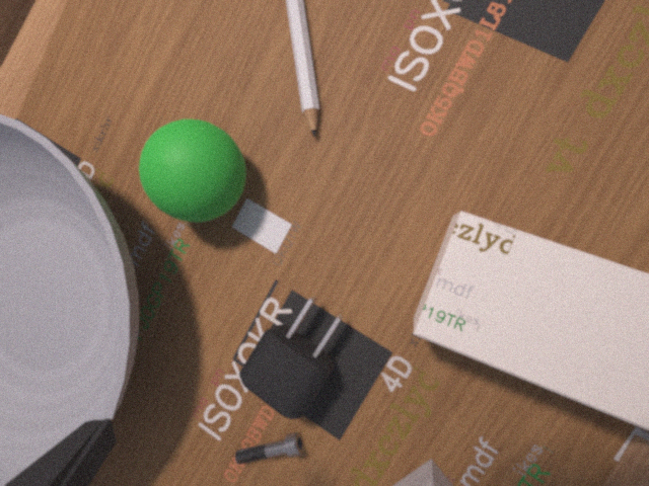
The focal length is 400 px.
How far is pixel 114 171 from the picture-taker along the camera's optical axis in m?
0.191

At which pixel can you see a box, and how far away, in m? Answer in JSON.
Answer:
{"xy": [542, 315], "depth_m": 0.121}

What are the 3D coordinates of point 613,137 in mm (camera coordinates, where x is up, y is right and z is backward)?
(38, 103, -144)

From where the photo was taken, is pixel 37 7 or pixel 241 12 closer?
pixel 241 12

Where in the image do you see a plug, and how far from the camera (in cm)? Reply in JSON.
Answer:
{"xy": [288, 368], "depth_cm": 14.9}

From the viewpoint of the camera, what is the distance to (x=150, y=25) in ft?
0.609

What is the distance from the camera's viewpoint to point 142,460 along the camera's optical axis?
189mm

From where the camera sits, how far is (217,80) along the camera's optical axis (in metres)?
0.178

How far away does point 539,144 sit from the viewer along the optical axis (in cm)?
15.0

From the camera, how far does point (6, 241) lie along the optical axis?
0.657ft

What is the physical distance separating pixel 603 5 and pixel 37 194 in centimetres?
24.7

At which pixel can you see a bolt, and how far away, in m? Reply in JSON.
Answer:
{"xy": [272, 450], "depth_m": 0.167}

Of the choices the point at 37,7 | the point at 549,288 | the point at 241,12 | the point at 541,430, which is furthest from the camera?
the point at 37,7

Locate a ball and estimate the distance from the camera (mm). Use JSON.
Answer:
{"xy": [192, 170], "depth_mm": 140}

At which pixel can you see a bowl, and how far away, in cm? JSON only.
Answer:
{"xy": [58, 300], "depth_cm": 19.4}

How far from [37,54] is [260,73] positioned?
0.393ft

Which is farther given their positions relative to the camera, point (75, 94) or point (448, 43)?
point (75, 94)

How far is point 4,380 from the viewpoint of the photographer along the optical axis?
200 mm

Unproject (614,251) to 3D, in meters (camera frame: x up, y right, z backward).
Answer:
(-0.003, 0.104, -0.145)

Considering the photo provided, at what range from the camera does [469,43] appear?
0.155m

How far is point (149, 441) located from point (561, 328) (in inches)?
7.06
